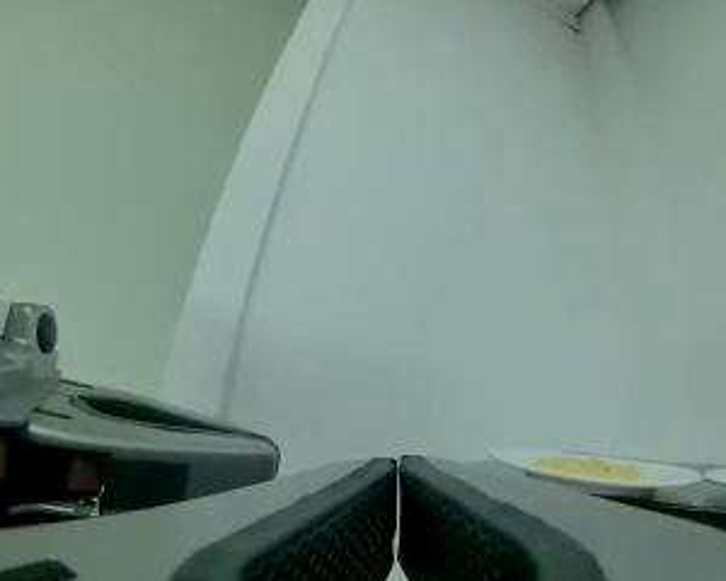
From where the picture was taken, the spot at column 139, row 156 is about 80 cm away.
The spot at column 272, row 10 sits 98 cm from the camera.
The estimated depth of the spot at column 250, row 175 from the camera is 67 cm.
Between the spot at column 59, row 332 and the spot at column 180, row 509, the one closer to the camera is the spot at column 180, row 509.
In this image, the depth of the spot at column 260, row 565 is roughly 6 cm.
The spot at column 170, row 66 lies at roughly 86 cm from the camera.
Taking depth into account, the spot at column 170, row 66 and the spot at column 59, row 332 are 72 cm apart.
